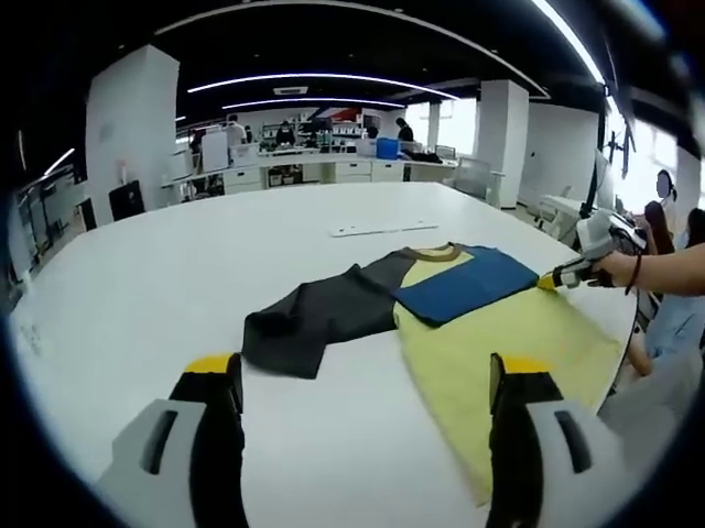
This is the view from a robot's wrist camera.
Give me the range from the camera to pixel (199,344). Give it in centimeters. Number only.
23.2
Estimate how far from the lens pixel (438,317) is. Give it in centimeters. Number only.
29.9
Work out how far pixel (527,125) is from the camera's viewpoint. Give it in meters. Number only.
3.369
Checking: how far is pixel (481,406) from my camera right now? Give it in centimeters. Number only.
18.1
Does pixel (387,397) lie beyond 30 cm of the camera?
No.
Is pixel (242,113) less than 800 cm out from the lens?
Yes.
